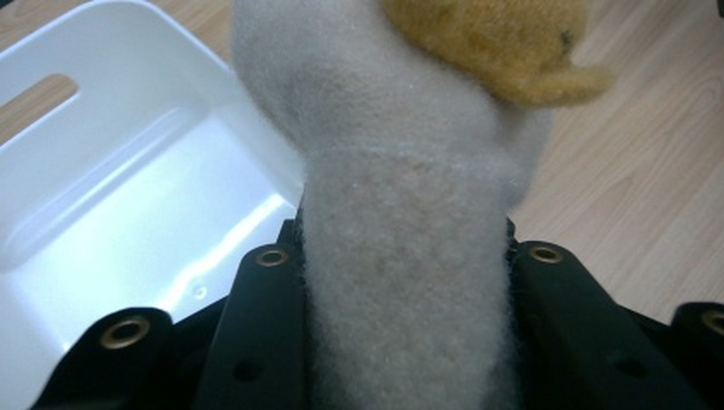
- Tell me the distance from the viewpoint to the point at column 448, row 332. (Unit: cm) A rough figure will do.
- 7 centimetres
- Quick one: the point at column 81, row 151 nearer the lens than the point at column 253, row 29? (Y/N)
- N
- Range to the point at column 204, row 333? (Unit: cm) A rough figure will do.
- 7 centimetres
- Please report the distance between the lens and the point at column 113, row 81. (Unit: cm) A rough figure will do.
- 24 centimetres
